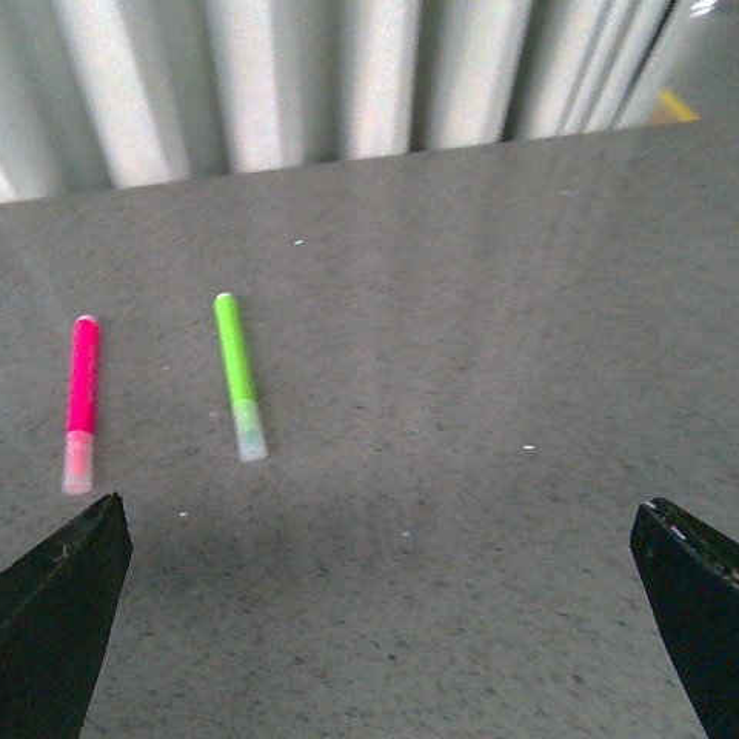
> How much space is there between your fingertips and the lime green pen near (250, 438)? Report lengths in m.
0.274
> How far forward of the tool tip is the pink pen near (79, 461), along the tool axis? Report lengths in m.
0.212
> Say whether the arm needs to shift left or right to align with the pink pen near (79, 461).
left
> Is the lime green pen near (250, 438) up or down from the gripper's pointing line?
down
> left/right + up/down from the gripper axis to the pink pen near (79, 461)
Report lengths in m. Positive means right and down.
(-0.152, 0.154)
